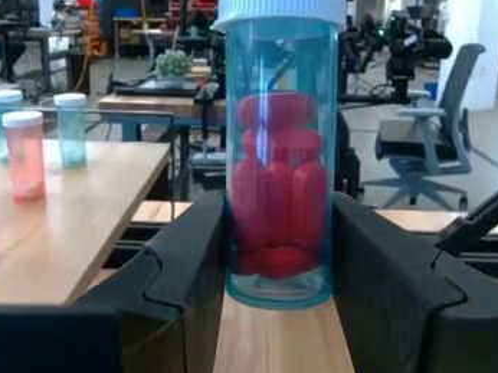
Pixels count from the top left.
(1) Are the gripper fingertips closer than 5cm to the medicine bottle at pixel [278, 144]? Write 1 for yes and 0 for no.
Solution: 1
